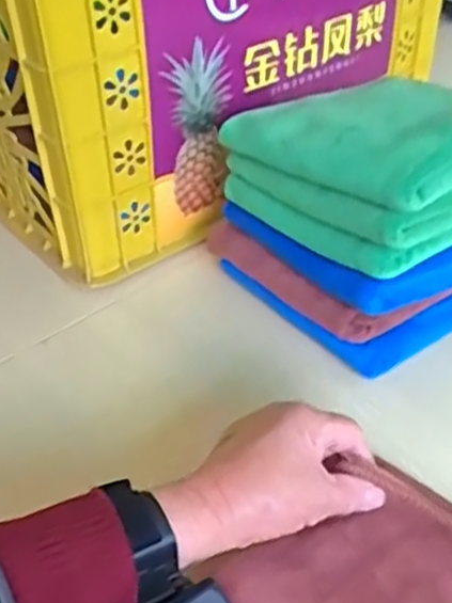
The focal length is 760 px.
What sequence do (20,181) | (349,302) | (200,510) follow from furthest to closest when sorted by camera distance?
(20,181) → (349,302) → (200,510)

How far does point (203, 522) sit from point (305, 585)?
0.078 metres

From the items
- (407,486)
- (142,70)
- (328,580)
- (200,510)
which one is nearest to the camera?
(200,510)

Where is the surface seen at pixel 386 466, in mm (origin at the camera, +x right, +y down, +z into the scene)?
(96, 99, 466)

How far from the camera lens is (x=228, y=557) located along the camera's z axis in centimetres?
41.6

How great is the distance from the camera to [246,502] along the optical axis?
39.3 cm

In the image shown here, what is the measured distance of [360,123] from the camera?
1.653ft

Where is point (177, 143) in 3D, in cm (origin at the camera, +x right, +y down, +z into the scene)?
(-4.1, -13.5, 64.6)

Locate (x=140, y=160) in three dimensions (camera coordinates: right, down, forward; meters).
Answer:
(-0.072, -0.118, 0.629)

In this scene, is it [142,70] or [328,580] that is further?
[142,70]

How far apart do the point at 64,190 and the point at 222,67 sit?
0.170 metres

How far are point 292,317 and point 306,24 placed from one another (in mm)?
280

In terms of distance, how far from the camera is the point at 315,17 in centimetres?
68.7

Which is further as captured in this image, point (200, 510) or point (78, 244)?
point (78, 244)

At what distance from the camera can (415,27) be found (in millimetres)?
803

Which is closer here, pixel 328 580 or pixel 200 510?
pixel 200 510

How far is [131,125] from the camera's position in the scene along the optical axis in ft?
1.991

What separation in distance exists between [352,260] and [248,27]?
242 mm

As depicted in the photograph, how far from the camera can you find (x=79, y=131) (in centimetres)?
58.5

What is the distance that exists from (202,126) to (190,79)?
0.047 meters

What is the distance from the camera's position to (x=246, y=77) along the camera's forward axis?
660 mm

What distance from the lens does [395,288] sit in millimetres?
531

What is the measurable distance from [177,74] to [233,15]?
0.222 feet
